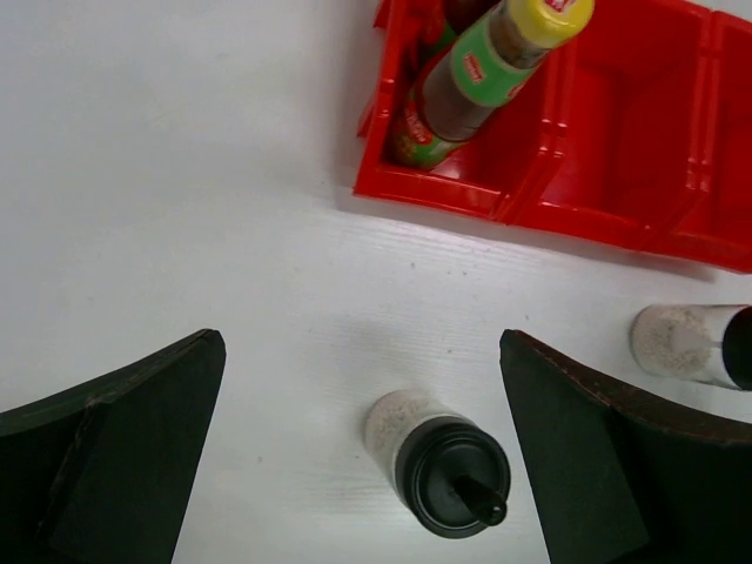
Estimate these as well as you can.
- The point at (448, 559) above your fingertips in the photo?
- no
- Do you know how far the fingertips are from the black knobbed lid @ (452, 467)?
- roughly 128mm
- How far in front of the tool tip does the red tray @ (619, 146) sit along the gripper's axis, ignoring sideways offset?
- roughly 262mm
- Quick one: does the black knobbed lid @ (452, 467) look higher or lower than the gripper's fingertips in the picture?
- lower
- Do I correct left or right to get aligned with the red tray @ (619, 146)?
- right
